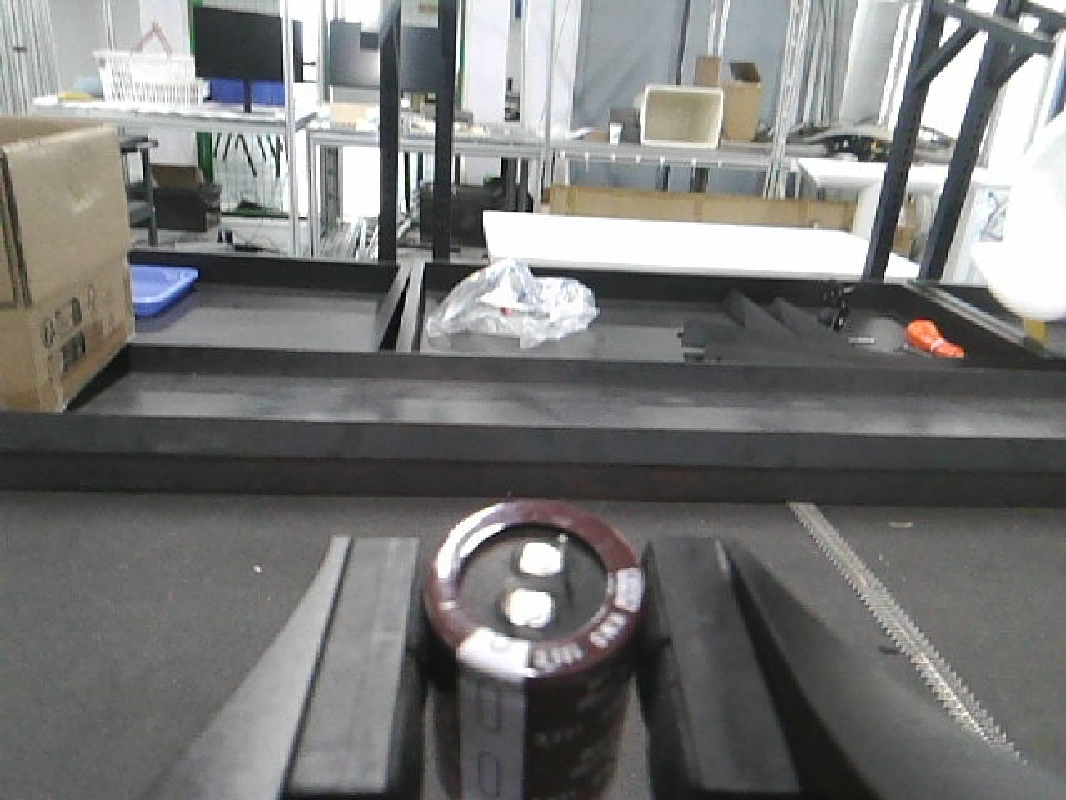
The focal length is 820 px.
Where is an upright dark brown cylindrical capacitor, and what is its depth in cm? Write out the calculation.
Location: (533, 609)
Edges: (435, 650), (632, 650)
Size in pixels = 632 - 435 = 197 px
Physical size: about 2.3 cm
Distance = focal length * physical size / size in pixels = 820 * 2.3 / 197 = 9.6 cm
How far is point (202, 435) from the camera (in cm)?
73.4
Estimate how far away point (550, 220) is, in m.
2.307
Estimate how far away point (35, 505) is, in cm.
72.3
